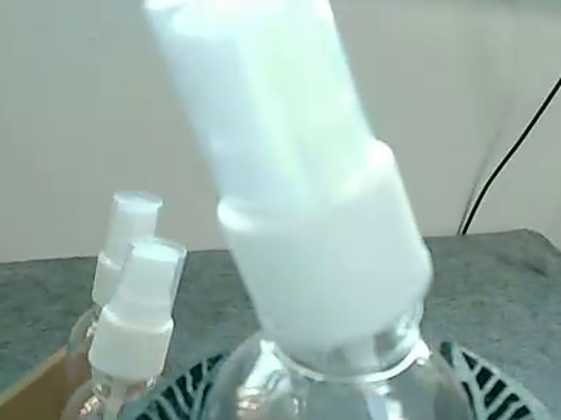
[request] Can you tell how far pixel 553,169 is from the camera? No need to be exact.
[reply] It's roughly 57cm from the lens.
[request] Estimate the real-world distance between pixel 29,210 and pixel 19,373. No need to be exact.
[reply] About 13cm, straight-line.
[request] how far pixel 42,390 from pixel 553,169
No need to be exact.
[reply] approx 46cm
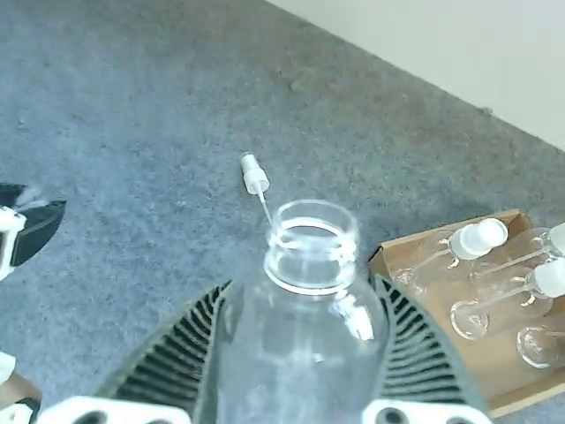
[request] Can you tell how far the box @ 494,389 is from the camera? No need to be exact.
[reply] It's roughly 34cm from the lens.
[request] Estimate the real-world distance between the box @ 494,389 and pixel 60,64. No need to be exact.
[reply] About 56cm, straight-line.
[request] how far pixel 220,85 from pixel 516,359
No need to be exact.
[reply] approx 42cm
